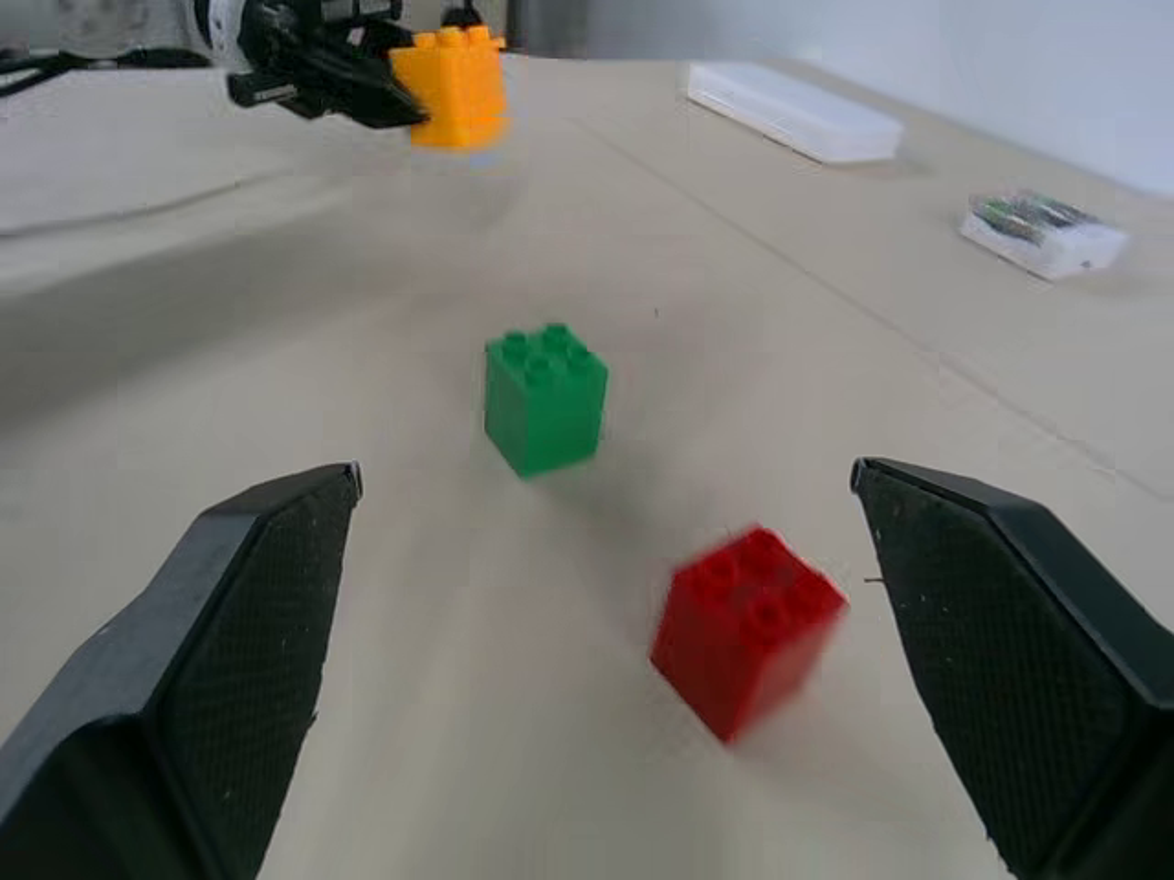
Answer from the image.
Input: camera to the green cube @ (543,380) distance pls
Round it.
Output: ~9 inches
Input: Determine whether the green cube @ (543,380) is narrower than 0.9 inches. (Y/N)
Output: N
